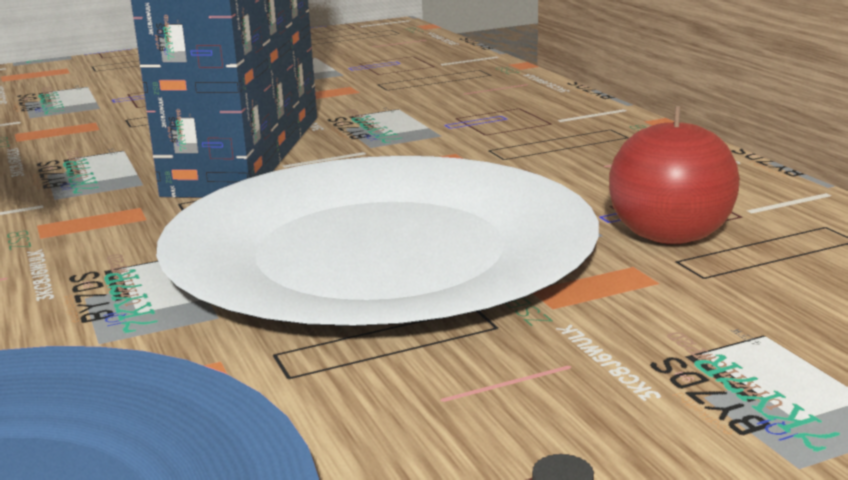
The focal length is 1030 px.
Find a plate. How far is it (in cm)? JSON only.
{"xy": [377, 240], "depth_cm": 54.0}
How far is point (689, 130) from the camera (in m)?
0.513
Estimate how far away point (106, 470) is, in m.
0.359
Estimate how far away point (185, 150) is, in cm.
61.0
